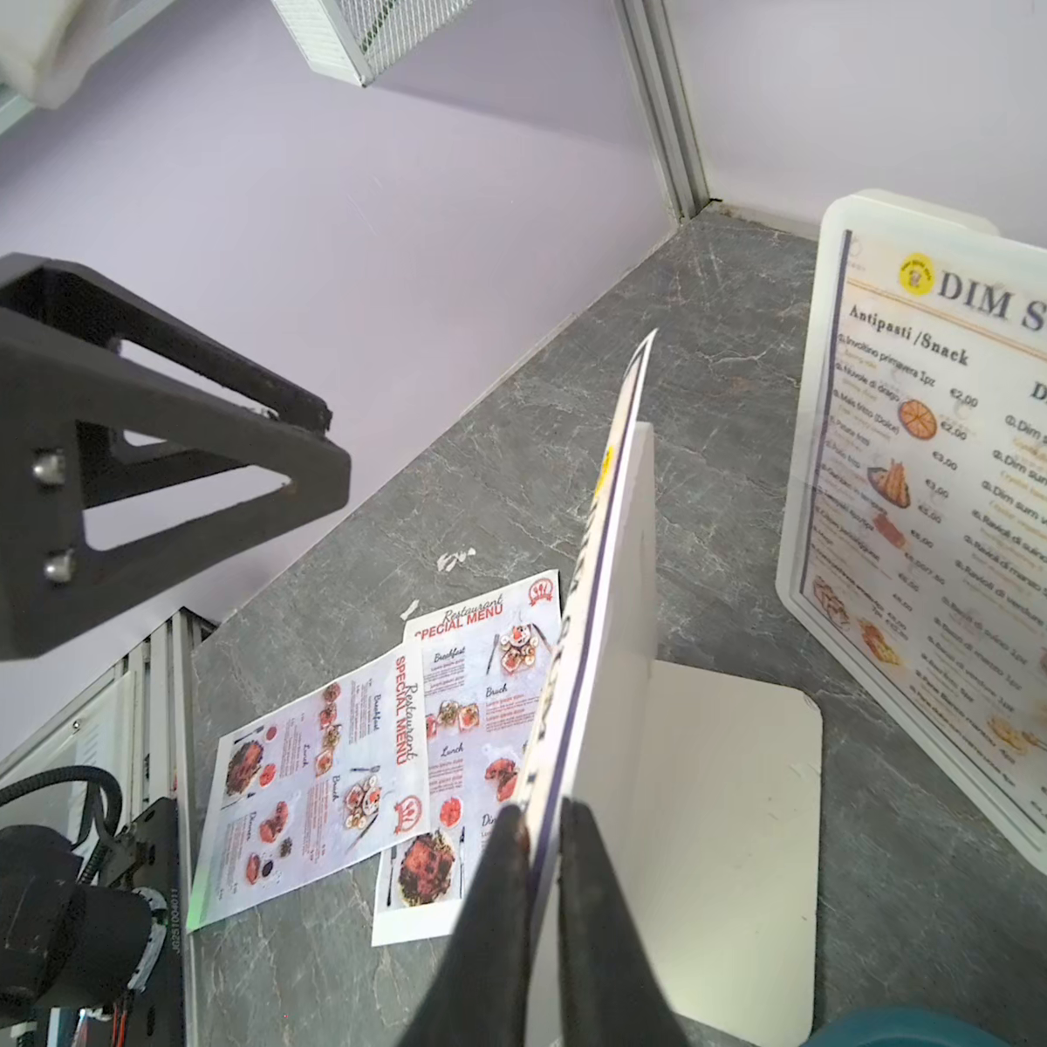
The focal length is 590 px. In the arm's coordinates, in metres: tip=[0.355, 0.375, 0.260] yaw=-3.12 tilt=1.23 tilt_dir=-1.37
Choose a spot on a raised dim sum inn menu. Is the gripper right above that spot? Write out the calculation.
Raised dim sum inn menu: at (586, 591)
Where the gripper would land: (776, 985)
Gap right in the picture: about 0.009 m (measured in the arm's xy plane; from this camera angle, the point appears left of the landing spot)
Gap up in the picture: about 0.045 m
Picture right, in the arm's axes = (cos(yaw), sin(yaw)) = (cos(-3.12), sin(-3.12)) = (-1.000, -0.022)
Picture up, in the arm's axes = (-sin(yaw), cos(yaw)) = (0.022, -1.000)
Move = gap right * picture right + gap up * picture up = 0.009 * (-1.000, -0.022) + 0.045 * (0.022, -1.000) = (-0.008, -0.045) m
Target = tip + move = (0.355, 0.375) + (-0.008, -0.045) = (0.347, 0.330) m
Length of the move = sqrt((-0.008)^2 + (-0.045)^2) = 0.046 m
Lined up (within 0.02 m)? 0.046 >= 0.02, so no
